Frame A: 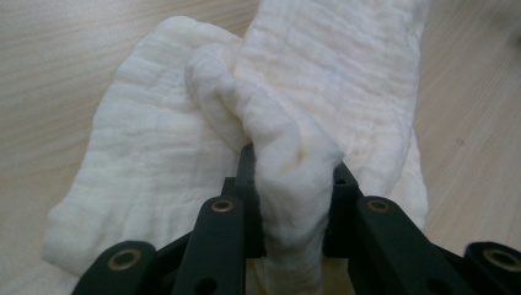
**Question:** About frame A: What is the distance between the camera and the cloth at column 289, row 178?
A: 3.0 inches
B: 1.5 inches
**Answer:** A

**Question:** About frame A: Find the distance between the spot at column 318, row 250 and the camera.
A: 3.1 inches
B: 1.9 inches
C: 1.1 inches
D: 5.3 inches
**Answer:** A

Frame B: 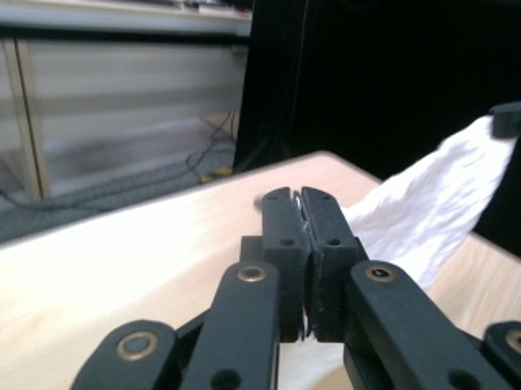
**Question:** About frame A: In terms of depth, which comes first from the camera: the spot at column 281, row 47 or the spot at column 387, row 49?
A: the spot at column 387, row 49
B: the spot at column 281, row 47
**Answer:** B

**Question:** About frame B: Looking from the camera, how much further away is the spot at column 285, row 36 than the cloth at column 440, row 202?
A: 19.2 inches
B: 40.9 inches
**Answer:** B

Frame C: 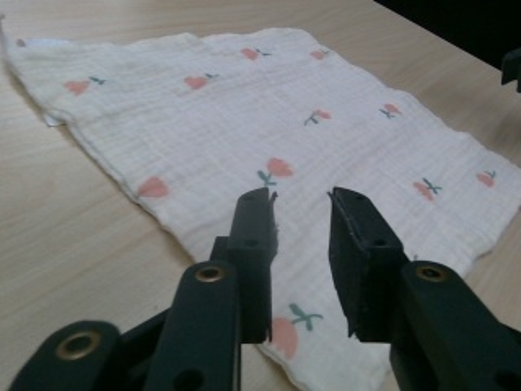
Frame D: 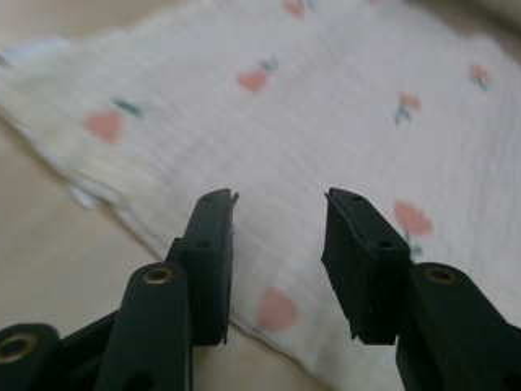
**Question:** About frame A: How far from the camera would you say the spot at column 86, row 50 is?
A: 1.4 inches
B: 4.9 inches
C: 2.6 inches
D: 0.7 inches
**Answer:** B

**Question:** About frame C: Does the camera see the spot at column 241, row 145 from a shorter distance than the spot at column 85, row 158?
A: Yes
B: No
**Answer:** B

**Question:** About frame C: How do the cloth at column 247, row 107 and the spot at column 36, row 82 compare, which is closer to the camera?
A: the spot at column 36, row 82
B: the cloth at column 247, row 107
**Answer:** A

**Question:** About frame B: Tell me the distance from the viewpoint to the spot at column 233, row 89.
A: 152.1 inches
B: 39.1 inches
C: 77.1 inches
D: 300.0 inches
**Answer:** C

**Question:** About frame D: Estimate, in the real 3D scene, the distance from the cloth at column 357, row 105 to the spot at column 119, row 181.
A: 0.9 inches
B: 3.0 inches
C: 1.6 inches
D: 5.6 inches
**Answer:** D

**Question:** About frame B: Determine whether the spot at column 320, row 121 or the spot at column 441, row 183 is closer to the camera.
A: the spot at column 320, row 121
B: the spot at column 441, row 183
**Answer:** B

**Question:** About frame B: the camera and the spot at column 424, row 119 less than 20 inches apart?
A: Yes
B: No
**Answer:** B

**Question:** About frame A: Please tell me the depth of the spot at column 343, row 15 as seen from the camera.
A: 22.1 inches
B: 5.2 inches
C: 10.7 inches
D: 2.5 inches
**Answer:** B

